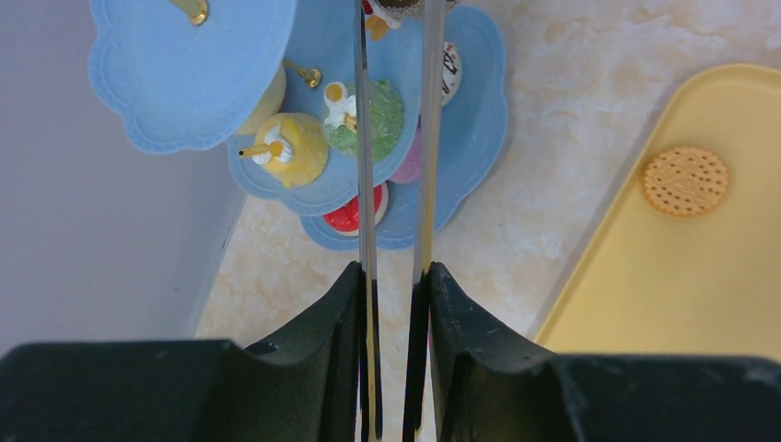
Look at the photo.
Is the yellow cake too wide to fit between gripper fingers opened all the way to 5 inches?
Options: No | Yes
No
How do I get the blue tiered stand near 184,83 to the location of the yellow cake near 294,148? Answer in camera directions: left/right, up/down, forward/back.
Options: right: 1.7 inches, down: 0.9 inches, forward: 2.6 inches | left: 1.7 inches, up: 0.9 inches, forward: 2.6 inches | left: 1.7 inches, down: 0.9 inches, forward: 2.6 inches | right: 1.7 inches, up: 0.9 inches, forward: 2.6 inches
right: 1.7 inches, down: 0.9 inches, forward: 2.6 inches
